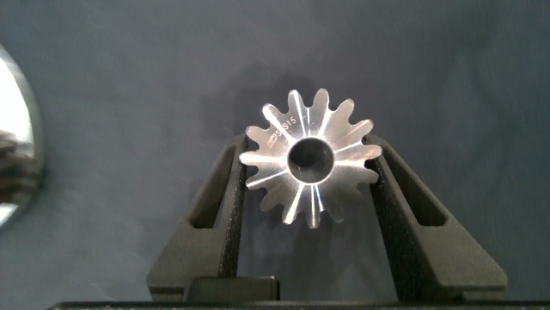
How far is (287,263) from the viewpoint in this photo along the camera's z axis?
0.166m

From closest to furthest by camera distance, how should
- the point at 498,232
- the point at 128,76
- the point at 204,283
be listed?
the point at 204,283
the point at 128,76
the point at 498,232

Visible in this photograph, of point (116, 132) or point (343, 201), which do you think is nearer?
point (343, 201)

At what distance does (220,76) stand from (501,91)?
15.4cm

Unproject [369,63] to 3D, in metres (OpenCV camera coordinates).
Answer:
(0.048, -0.049, 0.147)

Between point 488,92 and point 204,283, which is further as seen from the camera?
point 488,92

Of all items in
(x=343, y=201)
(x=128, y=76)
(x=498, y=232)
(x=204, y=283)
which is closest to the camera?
(x=204, y=283)

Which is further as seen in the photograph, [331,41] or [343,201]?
[331,41]

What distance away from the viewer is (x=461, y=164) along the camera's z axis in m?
0.159

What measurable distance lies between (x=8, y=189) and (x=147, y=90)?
78mm

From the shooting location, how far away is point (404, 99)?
151 mm

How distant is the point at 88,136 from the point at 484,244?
0.237m

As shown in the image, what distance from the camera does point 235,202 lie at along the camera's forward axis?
0.086 m

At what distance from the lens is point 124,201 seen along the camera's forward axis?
15.6cm

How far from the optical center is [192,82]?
14.6 centimetres

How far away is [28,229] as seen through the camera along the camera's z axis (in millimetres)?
156

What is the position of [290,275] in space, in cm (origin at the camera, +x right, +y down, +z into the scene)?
(0.7, 7.3, 16.8)

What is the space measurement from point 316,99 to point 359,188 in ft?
0.251

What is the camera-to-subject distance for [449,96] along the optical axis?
0.152 metres

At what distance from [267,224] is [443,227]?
103mm

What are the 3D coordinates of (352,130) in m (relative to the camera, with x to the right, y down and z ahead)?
(0.026, -0.009, 0.097)

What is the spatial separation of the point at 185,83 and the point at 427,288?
0.135 meters

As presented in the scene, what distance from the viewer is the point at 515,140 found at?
0.519 feet
